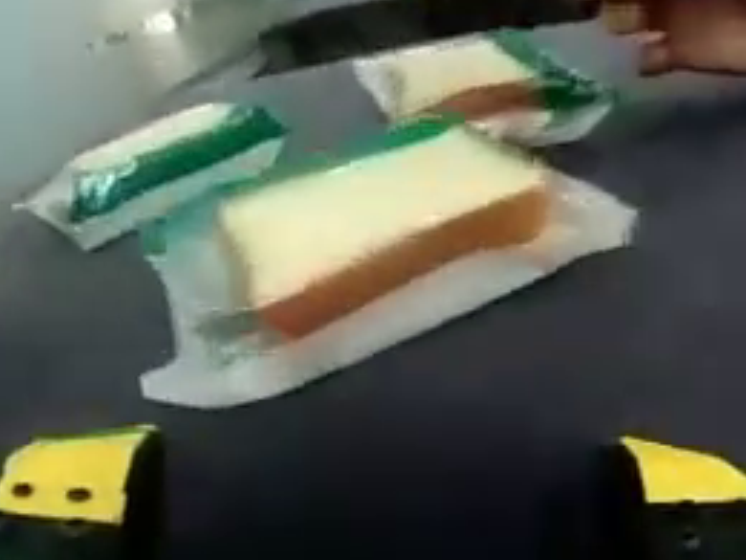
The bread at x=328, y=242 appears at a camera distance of 17.7 centimeters.
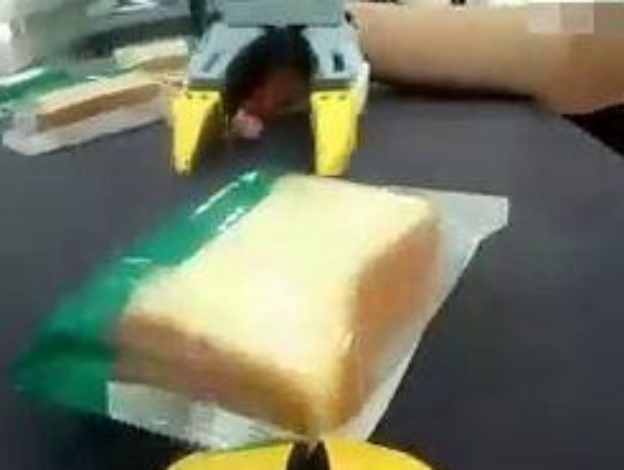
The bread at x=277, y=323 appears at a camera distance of 12.9 centimeters.
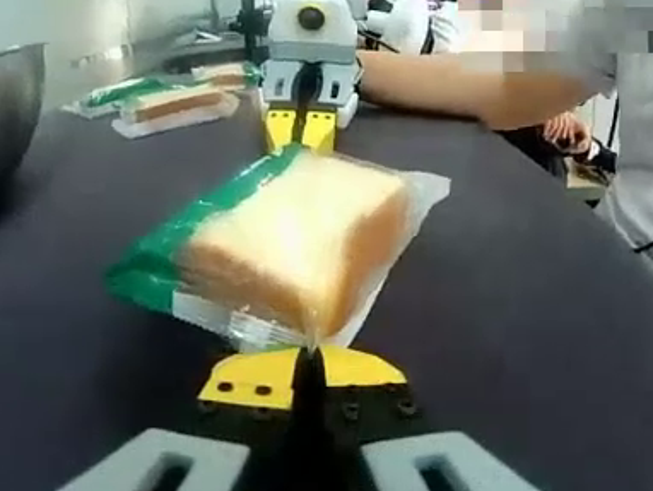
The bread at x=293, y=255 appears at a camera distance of 13.2 centimeters.
